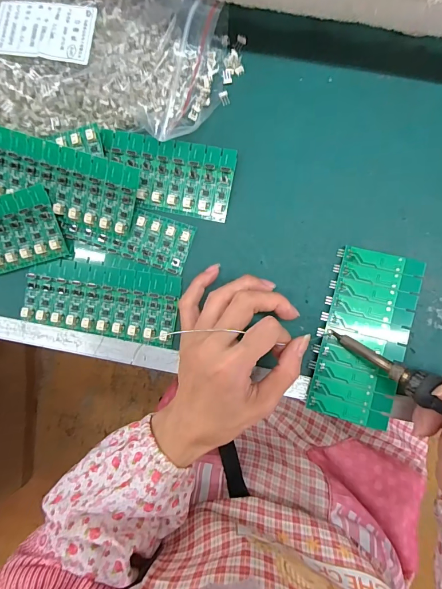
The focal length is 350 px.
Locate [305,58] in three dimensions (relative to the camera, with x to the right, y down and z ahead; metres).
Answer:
(0.076, -0.212, 0.309)

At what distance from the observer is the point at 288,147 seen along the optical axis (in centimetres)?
30.7

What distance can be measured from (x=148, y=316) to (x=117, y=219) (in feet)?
0.293

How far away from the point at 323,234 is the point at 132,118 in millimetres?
200

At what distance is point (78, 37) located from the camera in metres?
0.277

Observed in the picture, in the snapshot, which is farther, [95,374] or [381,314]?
[95,374]

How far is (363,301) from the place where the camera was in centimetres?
28.4

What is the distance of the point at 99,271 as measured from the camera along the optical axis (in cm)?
30.9

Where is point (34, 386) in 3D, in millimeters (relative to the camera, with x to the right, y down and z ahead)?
(-573, 284, 1061)

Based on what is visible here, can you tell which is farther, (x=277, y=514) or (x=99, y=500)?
(x=277, y=514)

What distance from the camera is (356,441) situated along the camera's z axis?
41.3 cm

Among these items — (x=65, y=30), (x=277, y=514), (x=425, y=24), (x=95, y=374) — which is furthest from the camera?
(x=95, y=374)

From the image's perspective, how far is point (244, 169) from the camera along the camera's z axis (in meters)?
0.307

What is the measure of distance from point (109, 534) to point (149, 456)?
0.065 m

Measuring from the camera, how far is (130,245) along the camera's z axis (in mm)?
307

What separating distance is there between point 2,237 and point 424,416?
36.7 centimetres

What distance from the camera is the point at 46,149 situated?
290 millimetres

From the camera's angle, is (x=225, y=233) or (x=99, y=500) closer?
(x=99, y=500)

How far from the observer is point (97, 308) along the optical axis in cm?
30.6

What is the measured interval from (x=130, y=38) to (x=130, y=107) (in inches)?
2.24

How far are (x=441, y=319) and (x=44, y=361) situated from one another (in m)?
1.102

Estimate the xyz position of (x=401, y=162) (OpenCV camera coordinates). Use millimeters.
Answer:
(157, -115, 300)

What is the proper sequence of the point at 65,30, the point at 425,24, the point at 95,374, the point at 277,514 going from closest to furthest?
the point at 425,24 < the point at 65,30 < the point at 277,514 < the point at 95,374
